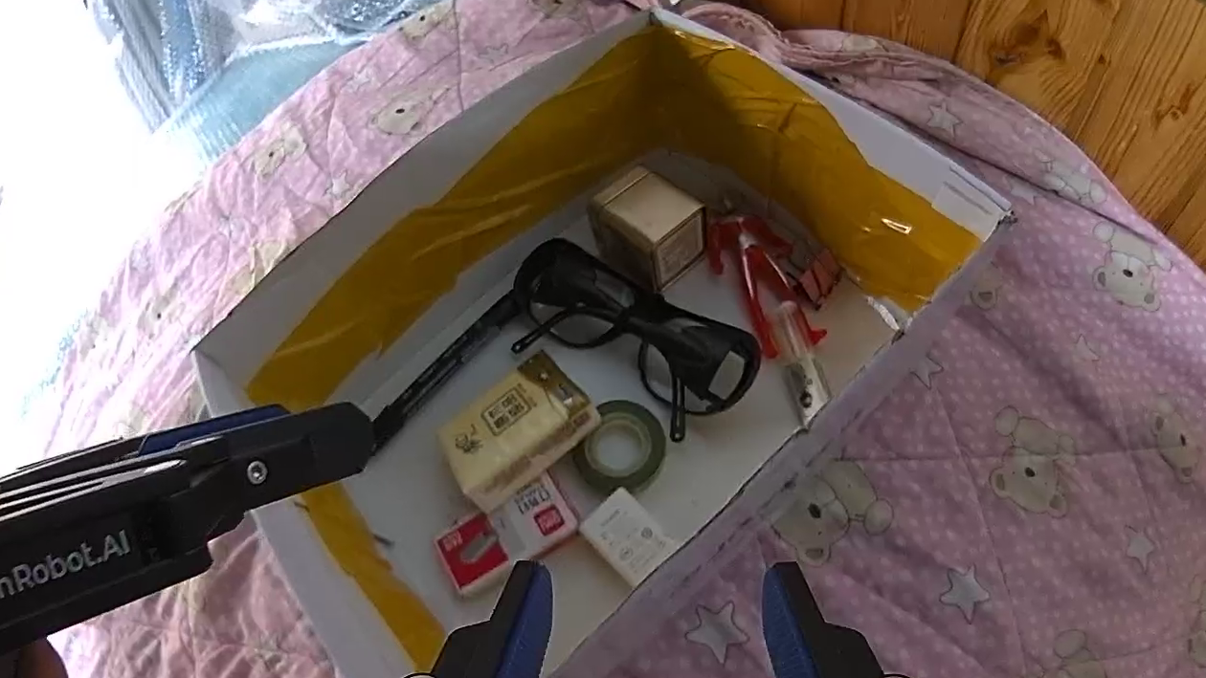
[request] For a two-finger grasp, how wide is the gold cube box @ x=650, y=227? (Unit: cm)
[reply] around 6.9 cm
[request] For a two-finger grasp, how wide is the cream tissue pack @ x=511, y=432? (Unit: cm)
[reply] around 7.5 cm
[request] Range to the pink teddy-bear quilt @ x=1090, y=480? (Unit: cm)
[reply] around 27.2 cm
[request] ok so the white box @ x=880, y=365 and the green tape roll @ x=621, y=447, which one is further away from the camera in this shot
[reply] the green tape roll
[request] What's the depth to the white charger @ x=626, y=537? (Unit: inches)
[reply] around 10.6 in
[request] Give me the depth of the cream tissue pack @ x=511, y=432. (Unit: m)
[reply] around 0.276 m
